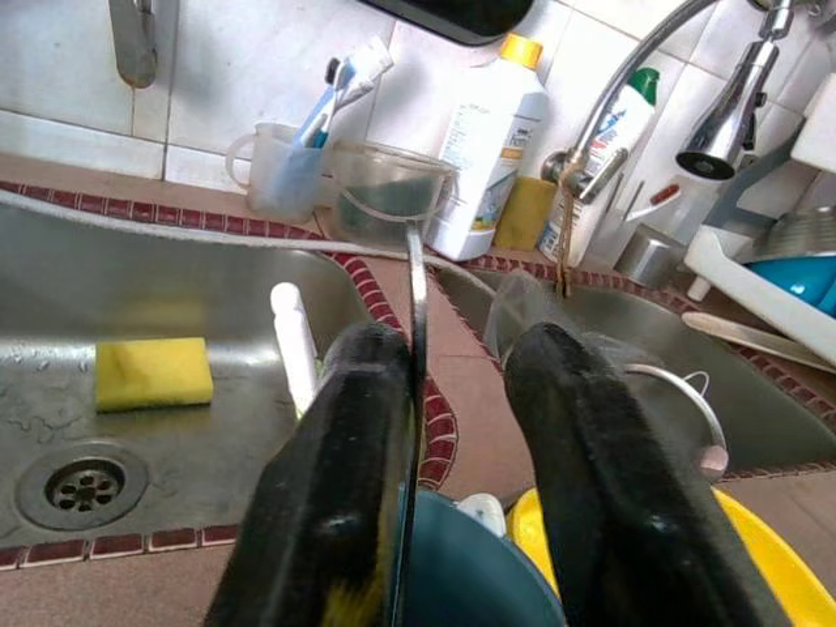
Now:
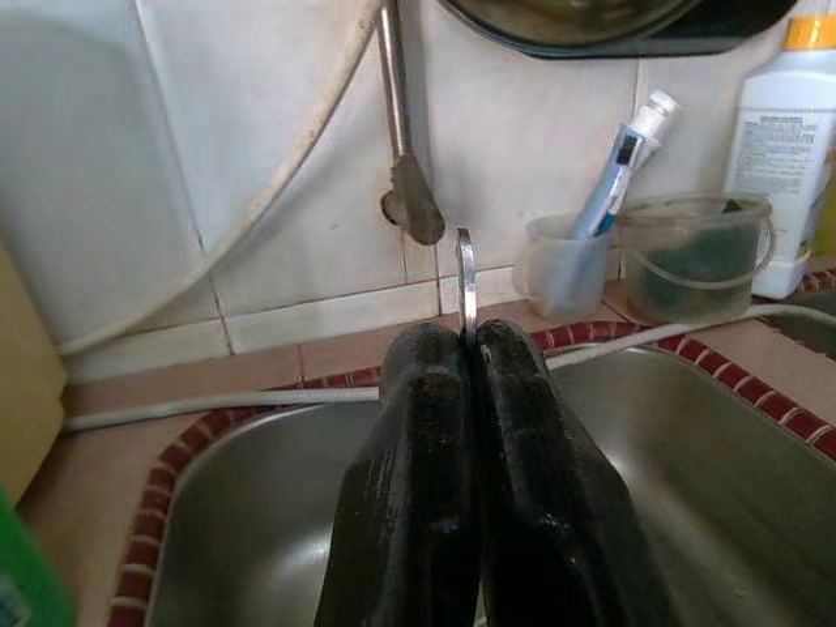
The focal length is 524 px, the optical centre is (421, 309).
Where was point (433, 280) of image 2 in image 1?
[160, 143]
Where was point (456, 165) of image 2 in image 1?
[203, 39]
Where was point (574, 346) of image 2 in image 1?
[262, 236]
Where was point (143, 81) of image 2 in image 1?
out of view
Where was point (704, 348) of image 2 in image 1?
[363, 267]
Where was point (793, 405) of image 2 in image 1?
[391, 313]
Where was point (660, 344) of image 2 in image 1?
[336, 257]
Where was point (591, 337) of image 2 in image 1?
[285, 236]
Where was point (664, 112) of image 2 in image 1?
[380, 59]
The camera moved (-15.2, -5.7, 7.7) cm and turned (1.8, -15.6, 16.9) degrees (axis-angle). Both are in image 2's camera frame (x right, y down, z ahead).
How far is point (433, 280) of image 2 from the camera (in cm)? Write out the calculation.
In image 1: (160, 143)
Lens distortion: small
With the camera's turn undone = (160, 143) rotated by (-1.8, 15.6, -16.9) degrees = (290, 231)
Parallax in x = 290 - 433 = -143 px
Pixels from centre = 290 - 421 = -131 px
Depth = (focal length · move right - pixels from centre · move ahead) / parallax = (524 · (-15.2) - (-131) · 7.7) / (-143) = (-7964.8 - (-1008.7)) / (-143) = -6956.1 / (-143) = 48.6 cm
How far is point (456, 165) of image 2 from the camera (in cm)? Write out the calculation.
In image 1: (203, 39)
Lens distortion: small
With the camera's turn undone = (203, 39) rotated by (-1.8, 15.6, -16.9) degrees = (298, 129)
Parallax in x = 298 - 456 = -158 px
Pixels from centre = 298 - 421 = -123 px
Depth = (focal length · move right - pixels from centre · move ahead) / parallax = (524 · (-15.2) - (-123) · 7.7) / (-158) = (-7964.8 - (-947.1)) / (-158) = -7017.7 / (-158) = 44.4 cm
